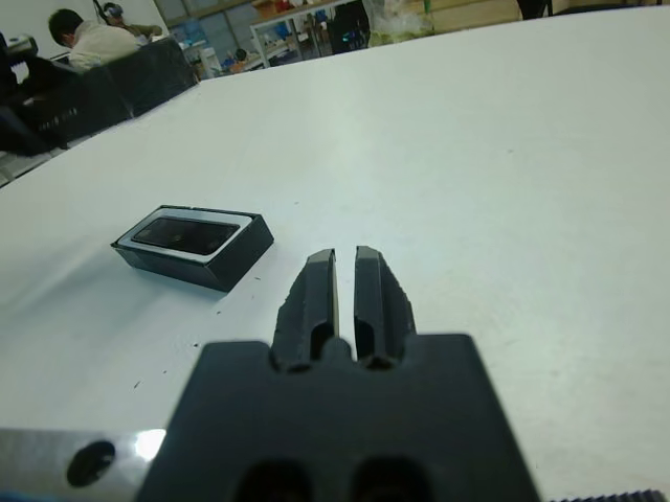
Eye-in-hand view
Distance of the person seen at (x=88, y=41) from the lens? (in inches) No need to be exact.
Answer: around 64 inches
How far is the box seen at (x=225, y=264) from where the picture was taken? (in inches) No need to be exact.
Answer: around 7 inches
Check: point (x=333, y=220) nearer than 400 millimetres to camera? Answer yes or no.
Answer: yes
